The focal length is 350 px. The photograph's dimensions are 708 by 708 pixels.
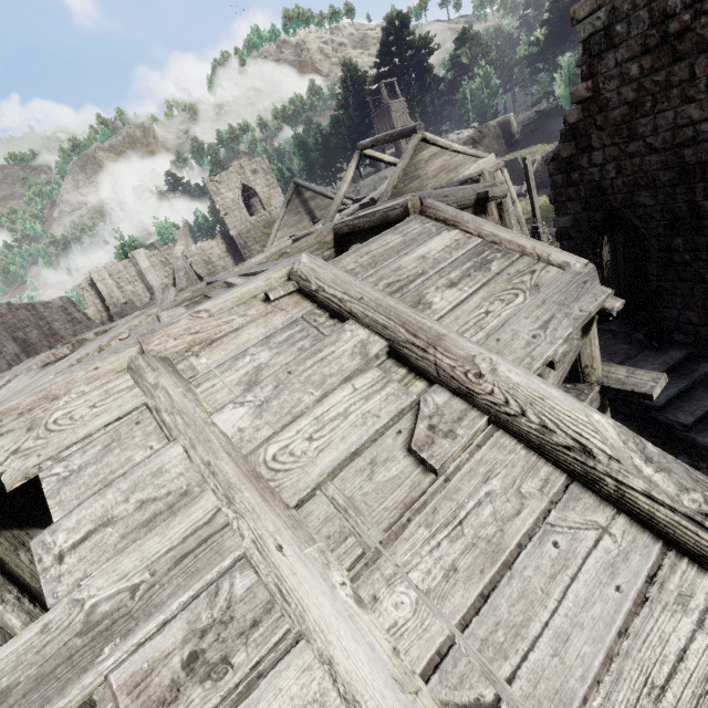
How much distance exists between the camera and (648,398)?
4520 mm

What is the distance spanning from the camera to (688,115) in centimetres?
768

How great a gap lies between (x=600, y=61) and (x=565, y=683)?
39.8 ft

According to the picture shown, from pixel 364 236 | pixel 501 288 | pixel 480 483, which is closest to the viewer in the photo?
pixel 480 483

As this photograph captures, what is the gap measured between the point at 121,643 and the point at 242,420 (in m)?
1.58

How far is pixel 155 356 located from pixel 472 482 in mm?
3252

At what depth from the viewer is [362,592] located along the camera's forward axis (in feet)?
7.38

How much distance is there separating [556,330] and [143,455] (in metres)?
4.11

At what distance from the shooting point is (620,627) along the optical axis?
2.04 meters

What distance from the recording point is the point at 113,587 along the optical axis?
2.37m

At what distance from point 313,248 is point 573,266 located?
4738 mm

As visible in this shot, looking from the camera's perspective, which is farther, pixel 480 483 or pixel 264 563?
pixel 480 483

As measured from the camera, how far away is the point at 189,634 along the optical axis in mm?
2193

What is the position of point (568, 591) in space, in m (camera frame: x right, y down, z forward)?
(1.32, 1.46, 2.18)

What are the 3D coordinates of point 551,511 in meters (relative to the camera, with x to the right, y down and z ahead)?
(1.39, 1.11, 2.49)

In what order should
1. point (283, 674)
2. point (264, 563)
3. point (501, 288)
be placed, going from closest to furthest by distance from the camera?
point (283, 674), point (264, 563), point (501, 288)

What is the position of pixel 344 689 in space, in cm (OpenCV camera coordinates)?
(-5, 183, 192)

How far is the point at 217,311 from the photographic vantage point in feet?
13.3

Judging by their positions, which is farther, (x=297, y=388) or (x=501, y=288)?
(x=501, y=288)

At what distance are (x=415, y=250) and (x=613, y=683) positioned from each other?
174 inches

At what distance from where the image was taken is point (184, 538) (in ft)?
8.29

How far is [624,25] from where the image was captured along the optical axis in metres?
7.89

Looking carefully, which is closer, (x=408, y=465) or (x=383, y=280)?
(x=408, y=465)
